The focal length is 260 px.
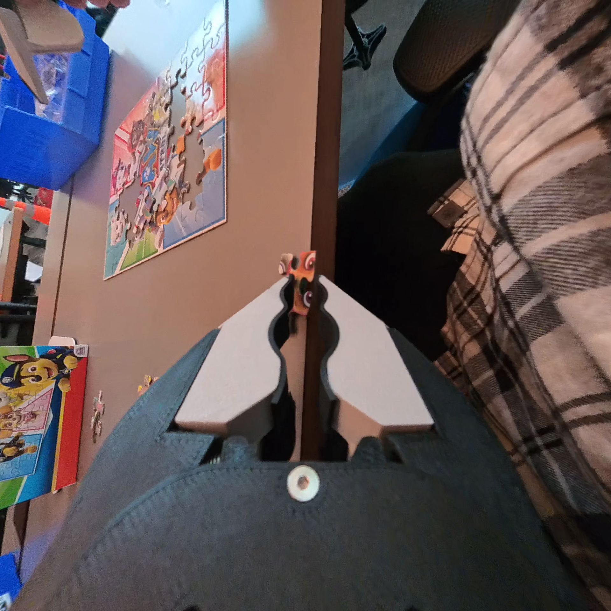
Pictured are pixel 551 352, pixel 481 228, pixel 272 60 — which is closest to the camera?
pixel 551 352

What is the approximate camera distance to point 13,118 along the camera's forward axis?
0.363 meters

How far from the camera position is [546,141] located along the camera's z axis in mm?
68

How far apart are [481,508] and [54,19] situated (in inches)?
16.64

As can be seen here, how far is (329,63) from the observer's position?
0.174 metres

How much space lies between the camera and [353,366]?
0.079m

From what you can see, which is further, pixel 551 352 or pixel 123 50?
pixel 123 50

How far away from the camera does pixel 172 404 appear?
0.222 feet

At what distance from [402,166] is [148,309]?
0.310 m

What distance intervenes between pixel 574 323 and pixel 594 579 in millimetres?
132

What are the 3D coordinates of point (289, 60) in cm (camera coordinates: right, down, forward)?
(-1.1, -17.5, 18.3)

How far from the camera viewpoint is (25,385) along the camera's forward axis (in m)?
0.308

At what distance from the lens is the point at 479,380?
0.545 feet

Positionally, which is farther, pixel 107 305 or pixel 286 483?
pixel 107 305

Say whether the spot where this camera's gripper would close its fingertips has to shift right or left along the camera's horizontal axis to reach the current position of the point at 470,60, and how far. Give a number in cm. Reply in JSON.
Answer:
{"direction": "right", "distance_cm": 12.9}

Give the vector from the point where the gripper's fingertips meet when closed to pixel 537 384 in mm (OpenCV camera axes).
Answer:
(102, 50, -39)

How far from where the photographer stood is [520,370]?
0.130 meters

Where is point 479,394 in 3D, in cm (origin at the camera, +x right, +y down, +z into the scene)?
(11.3, 5.8, 16.7)

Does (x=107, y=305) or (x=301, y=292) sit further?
(x=107, y=305)

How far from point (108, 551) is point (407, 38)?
357 mm

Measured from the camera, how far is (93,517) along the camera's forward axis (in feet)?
0.157

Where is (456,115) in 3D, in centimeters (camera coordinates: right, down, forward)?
(30.8, -38.8, 52.4)

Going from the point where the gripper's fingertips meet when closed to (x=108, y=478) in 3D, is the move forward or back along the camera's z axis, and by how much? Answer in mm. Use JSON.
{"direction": "back", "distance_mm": 98}

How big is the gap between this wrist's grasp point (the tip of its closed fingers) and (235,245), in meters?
0.077

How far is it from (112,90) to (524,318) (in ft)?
2.059

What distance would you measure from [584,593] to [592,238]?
0.168m

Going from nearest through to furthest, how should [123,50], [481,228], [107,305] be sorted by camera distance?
[481,228] < [107,305] < [123,50]
